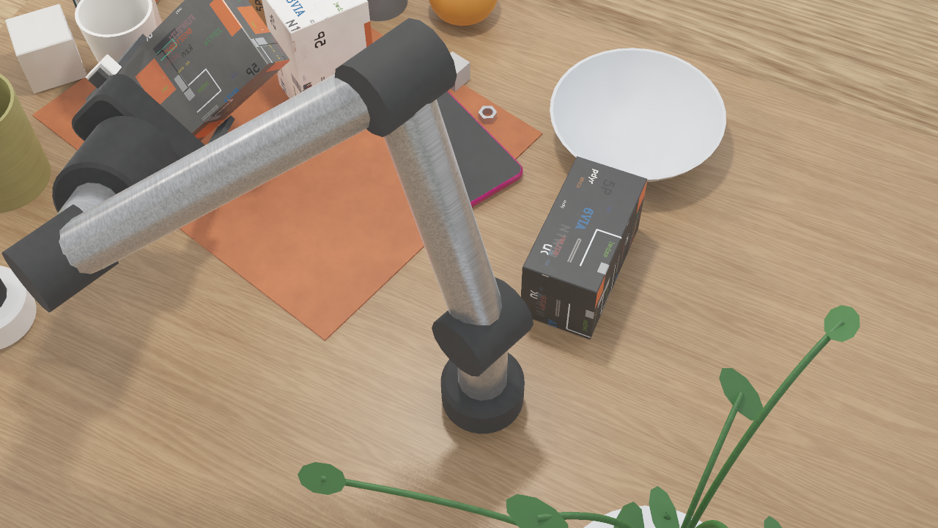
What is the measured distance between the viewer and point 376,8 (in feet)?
3.952

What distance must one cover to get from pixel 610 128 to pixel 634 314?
21.2 cm

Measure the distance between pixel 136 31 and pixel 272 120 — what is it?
396 mm

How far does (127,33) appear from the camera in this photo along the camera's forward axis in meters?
1.052

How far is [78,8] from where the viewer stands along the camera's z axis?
1070 mm

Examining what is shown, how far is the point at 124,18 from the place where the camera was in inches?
43.95

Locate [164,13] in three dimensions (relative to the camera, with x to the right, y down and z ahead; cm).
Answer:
(-32.6, -26.8, 122.9)

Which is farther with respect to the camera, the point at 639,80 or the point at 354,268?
the point at 639,80

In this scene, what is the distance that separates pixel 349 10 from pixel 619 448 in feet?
1.513

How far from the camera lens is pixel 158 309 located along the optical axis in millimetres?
1018

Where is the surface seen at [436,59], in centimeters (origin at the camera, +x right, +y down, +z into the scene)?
(-2.0, -12.6, 70.7)

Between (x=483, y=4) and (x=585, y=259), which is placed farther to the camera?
(x=483, y=4)

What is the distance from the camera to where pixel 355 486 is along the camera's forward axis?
2.187 feet

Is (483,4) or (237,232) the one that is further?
(483,4)

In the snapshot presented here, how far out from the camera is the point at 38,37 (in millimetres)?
1130

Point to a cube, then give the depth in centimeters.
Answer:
(45,48), 112.5 centimeters

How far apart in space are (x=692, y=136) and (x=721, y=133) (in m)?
0.041

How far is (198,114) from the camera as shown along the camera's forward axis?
1.014 metres
